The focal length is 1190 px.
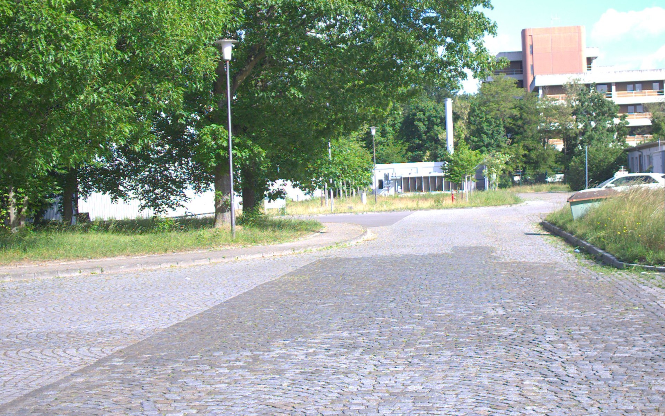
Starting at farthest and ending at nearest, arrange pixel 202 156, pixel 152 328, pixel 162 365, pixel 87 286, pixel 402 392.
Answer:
1. pixel 202 156
2. pixel 87 286
3. pixel 152 328
4. pixel 162 365
5. pixel 402 392

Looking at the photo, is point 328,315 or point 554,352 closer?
point 554,352

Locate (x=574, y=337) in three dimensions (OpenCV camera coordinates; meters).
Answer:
(2.35, 1.28, 11.45)

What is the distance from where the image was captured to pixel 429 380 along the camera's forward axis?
901cm

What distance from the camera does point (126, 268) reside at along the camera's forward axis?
24.4 metres

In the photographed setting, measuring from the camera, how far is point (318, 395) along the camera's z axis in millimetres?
8374

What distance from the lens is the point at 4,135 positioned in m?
23.4

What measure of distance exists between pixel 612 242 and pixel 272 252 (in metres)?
7.93

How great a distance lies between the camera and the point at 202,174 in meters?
38.5

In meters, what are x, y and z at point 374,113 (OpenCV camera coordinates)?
(1.47, -2.95, 39.29)

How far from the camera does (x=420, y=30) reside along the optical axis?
131 ft

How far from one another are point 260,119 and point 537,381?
28260 mm

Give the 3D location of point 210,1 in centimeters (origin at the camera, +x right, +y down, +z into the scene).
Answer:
(-251, -422, 2495)

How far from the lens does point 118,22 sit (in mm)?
23056

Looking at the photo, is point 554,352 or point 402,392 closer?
point 402,392

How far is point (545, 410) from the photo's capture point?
25.4 ft

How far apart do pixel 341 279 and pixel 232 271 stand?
161 inches

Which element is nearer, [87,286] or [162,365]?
[162,365]

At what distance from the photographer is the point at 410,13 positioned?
110ft

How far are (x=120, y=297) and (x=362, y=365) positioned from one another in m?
8.28

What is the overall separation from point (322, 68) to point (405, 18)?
397cm

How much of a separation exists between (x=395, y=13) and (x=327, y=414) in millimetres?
26731

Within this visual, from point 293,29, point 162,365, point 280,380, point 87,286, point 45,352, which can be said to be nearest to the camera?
point 280,380
